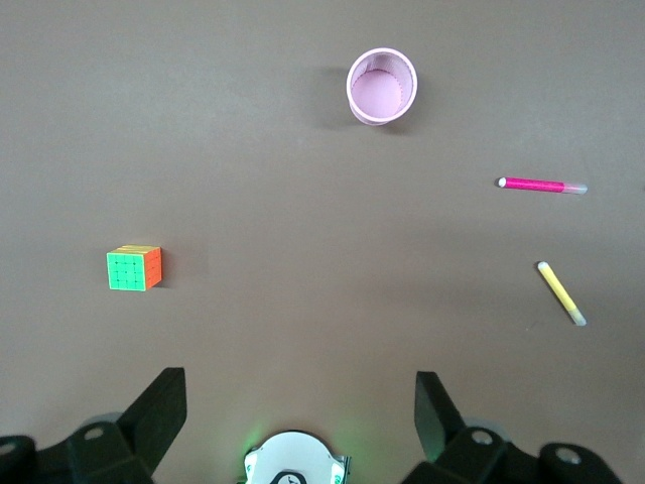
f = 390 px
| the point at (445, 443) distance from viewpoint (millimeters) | 114 |
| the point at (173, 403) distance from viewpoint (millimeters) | 140 |
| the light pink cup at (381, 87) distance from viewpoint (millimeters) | 580 |
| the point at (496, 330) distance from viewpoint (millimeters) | 661 |
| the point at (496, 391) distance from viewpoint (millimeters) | 684 |
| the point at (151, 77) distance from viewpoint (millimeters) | 598 |
